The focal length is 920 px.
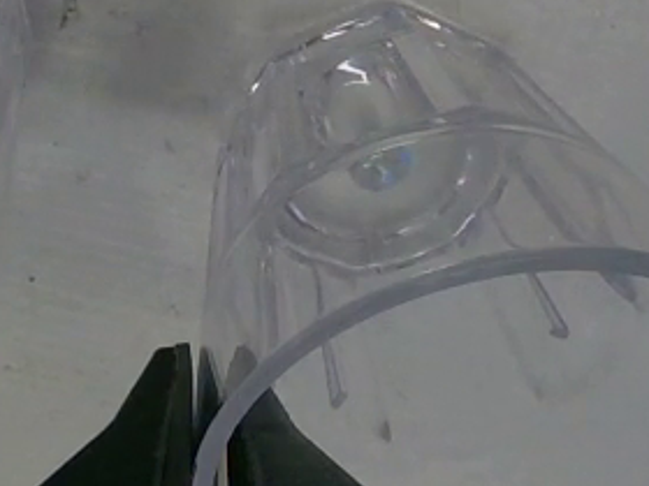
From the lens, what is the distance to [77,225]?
20.2 centimetres

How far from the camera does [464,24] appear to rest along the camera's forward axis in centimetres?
18.3

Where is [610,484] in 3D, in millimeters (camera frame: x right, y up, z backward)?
(80, -69, -271)

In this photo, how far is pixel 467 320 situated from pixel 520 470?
58mm

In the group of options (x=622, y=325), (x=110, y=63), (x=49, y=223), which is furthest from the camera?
(x=622, y=325)

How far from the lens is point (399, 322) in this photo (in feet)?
0.75

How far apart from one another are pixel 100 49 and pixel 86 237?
47 mm

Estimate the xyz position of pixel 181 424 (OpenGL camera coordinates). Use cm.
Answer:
(-1.7, -2.1, -10.7)

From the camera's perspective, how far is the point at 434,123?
0.19 m

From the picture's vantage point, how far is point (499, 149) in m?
0.19

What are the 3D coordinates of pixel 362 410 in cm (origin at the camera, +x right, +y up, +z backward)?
(1.0, -4.4, -24.3)

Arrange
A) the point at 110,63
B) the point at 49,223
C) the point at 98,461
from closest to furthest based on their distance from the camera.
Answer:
the point at 98,461 < the point at 110,63 < the point at 49,223

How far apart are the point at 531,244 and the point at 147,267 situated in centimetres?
8.7

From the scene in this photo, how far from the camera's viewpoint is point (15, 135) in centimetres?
18.6

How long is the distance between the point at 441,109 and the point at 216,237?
0.06m

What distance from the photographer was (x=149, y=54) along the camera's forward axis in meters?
0.18

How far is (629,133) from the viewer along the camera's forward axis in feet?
0.66

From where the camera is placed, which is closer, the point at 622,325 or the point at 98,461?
the point at 98,461

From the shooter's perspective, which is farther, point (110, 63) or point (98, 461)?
point (110, 63)

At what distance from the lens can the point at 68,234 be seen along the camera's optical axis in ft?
0.67

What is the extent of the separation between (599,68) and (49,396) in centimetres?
15.4

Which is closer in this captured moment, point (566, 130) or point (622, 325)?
point (566, 130)

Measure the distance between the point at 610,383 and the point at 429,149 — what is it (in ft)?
0.31
